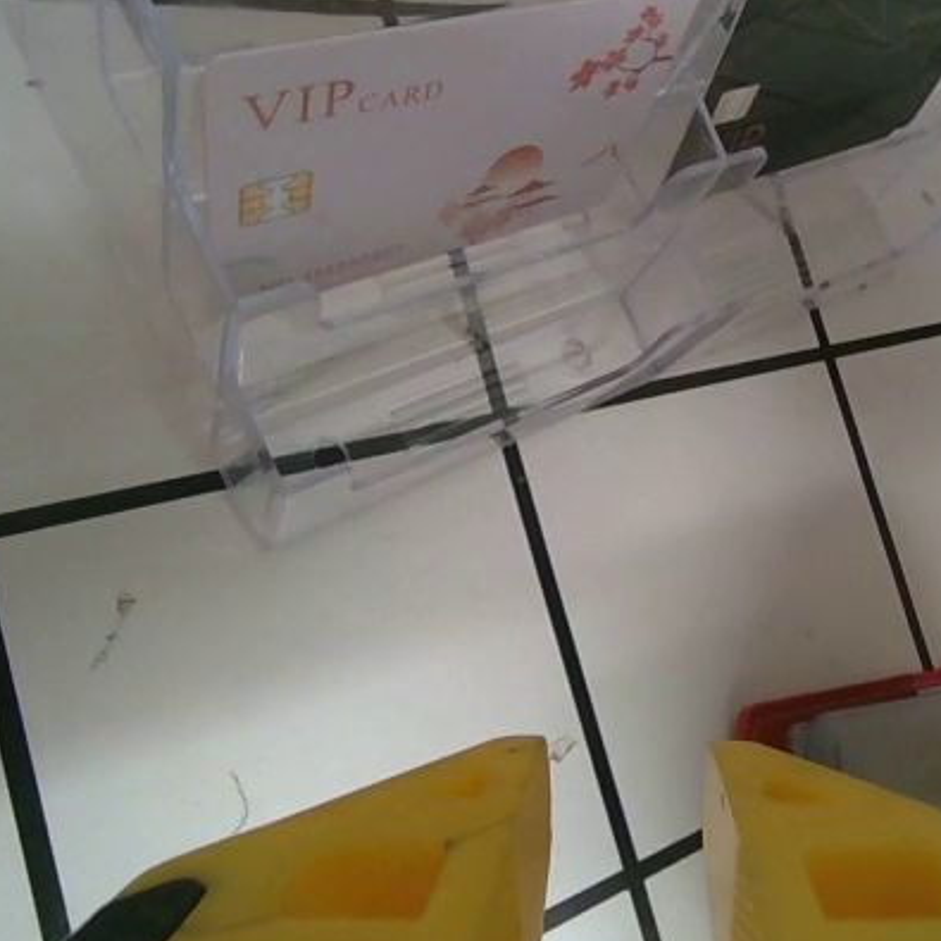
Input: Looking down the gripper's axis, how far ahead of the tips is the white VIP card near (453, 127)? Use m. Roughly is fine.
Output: approx. 0.09 m
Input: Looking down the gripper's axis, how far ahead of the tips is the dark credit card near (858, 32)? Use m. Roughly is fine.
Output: approx. 0.15 m
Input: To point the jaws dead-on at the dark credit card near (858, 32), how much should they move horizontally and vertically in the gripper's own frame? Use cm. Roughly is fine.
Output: right by 5 cm, up by 6 cm
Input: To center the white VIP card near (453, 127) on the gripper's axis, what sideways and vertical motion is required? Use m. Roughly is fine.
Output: left by 0.03 m, up by 0.05 m
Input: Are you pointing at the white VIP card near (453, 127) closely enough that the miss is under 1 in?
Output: no
